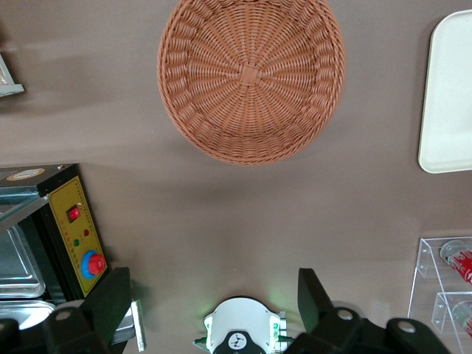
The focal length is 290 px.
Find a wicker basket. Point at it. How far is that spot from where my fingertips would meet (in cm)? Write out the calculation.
Where the fingertips would meet: pixel (216, 272), depth ~ 16.3 cm
Wicker basket: pixel (251, 70), depth ~ 48.0 cm
Ahead = object depth - fingertip depth = 48.0 - 16.3 = 31.7 cm
Right of the fingertips ~ 3.5 cm
Down from the fingertips ~ -23.8 cm
Distance = sqrt(ahead**2 + right**2 + down**2) = sqrt(31.7**2 + 3.5**2 + (-23.8)**2) = 39.8 cm
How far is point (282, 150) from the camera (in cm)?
49.4
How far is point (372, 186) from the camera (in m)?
0.560
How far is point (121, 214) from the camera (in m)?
0.621
